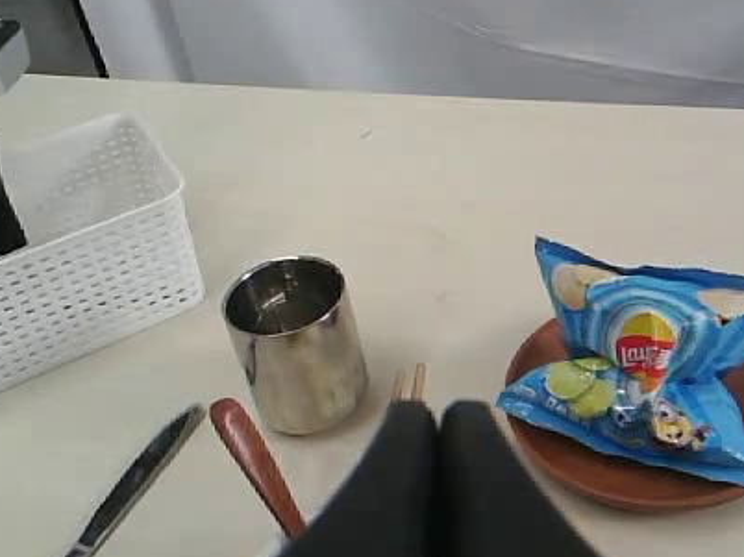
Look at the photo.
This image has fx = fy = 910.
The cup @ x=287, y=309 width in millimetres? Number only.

63

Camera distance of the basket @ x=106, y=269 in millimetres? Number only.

561

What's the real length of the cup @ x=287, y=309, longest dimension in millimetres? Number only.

98

